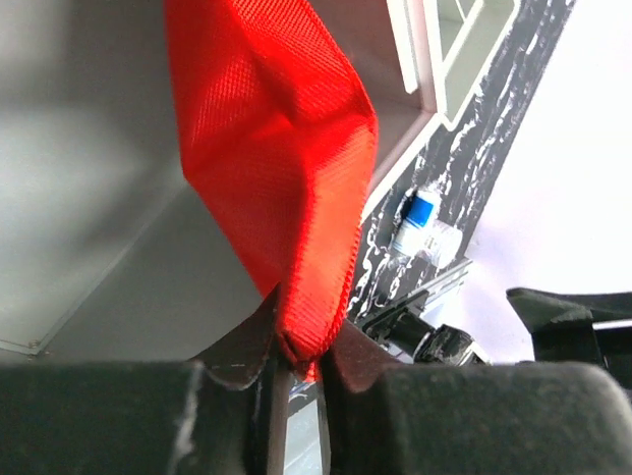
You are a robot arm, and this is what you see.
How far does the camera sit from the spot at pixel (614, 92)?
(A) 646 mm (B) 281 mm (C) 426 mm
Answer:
(A) 646 mm
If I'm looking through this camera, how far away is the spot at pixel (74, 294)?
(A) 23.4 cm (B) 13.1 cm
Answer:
(A) 23.4 cm
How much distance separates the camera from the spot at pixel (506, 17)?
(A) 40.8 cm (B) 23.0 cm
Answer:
(A) 40.8 cm
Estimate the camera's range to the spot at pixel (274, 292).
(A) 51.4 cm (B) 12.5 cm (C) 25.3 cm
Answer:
(B) 12.5 cm
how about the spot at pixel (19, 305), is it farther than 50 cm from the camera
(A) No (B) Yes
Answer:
(A) No
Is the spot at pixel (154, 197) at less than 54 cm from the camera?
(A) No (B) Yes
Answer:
(B) Yes
